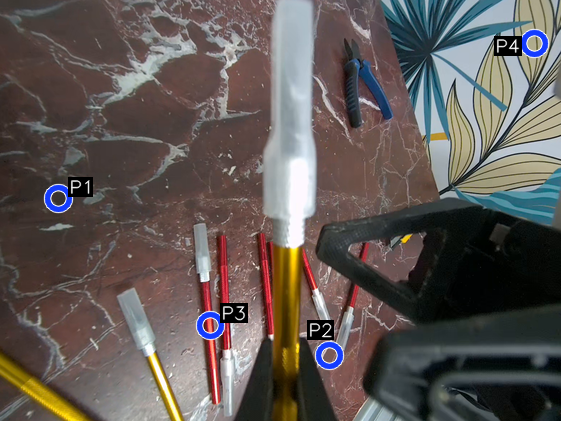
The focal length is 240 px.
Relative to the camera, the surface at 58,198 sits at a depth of 17.0 cm.
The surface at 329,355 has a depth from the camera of 28.8 cm.
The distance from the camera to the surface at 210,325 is 20.8 cm.
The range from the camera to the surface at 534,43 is 43.2 cm.
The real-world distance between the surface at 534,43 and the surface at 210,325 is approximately 67.9 cm.
